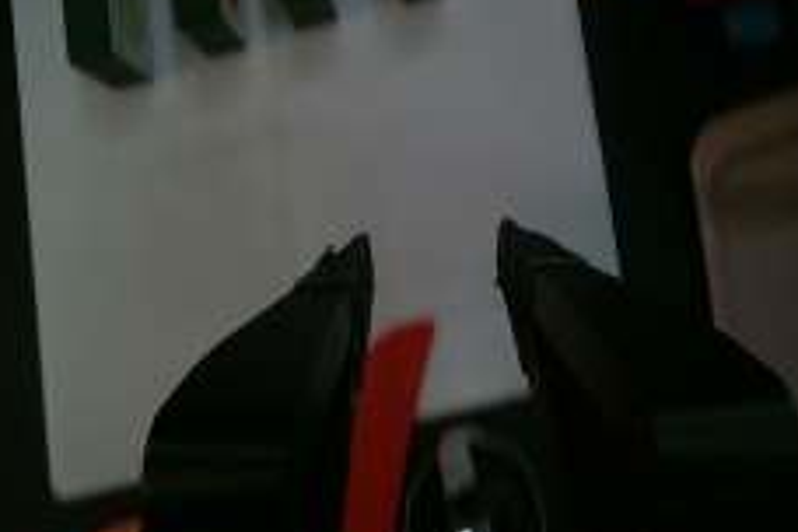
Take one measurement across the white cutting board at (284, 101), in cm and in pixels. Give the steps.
Actual size ≈ 26.7 cm
Edge pixels: (26, 122), (587, 77)
Apparent size = √((587 - 26)² + (122 - 77)²) = 563 px
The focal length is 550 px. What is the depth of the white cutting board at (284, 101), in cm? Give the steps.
Depth = focal length · actual size / apparent size = 550 · 26.7 / 563 = 26.1 cm
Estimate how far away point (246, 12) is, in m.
0.260
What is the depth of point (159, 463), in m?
0.070
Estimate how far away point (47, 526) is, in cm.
24.5
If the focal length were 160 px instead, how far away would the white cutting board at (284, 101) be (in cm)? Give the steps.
Depth = focal length · actual size / apparent size = 160 · 26.7 / 563 = 7.6 cm
